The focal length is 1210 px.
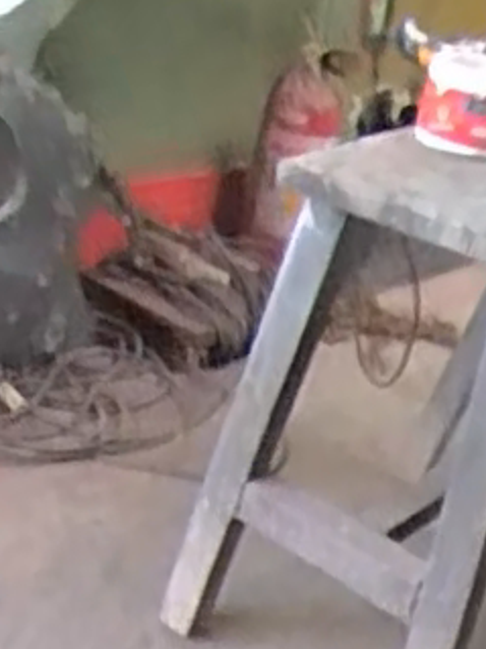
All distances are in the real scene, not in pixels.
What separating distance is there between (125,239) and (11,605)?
0.763 metres

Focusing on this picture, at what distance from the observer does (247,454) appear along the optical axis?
1277 mm

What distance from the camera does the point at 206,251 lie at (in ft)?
6.836

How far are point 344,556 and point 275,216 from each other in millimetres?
1063

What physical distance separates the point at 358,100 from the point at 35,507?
3.439 feet

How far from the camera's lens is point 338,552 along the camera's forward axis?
124.4cm

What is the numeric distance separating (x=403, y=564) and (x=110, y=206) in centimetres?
94.3

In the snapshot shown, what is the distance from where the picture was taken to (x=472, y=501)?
3.801ft

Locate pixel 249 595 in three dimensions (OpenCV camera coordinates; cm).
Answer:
(0.8, 33.4, 148.2)

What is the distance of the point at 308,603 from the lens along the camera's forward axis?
1491 millimetres

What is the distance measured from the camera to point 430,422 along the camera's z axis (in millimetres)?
1821

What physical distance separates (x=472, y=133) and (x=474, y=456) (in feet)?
1.020

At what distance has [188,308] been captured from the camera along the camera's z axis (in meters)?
2.036

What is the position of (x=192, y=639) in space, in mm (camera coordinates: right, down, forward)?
(-60, 381, 1439)

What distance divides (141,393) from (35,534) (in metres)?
0.430

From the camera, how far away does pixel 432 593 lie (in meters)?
1.197

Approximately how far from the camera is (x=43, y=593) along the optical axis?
1482 millimetres

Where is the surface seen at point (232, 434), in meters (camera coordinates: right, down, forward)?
(-0.011, 0.116, 1.282)
